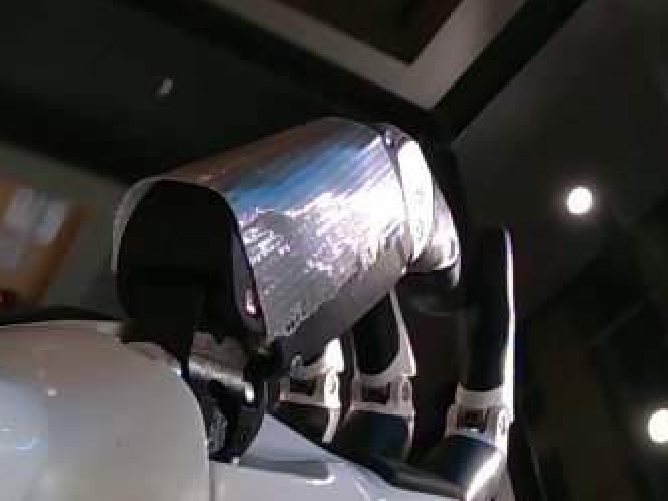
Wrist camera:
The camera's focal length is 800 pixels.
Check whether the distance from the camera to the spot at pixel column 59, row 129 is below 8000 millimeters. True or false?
true
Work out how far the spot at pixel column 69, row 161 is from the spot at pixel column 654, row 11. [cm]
249.4 centimeters
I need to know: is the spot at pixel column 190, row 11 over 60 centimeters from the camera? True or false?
true
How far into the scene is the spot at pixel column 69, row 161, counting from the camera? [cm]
350.5 centimeters
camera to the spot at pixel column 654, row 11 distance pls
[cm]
289.6 centimeters
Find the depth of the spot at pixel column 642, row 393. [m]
3.587 meters
